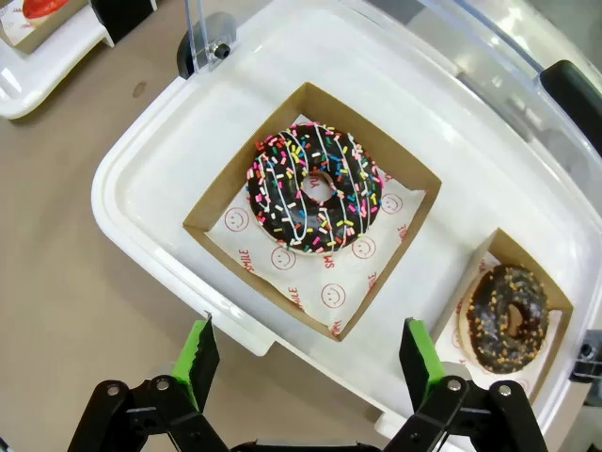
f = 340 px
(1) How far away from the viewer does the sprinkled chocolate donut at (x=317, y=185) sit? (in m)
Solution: The sprinkled chocolate donut at (x=317, y=185) sits about 0.254 m away.
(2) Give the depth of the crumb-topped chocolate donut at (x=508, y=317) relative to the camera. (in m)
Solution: Depth: 0.241 m.
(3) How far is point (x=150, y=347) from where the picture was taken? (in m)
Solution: Around 0.229 m.
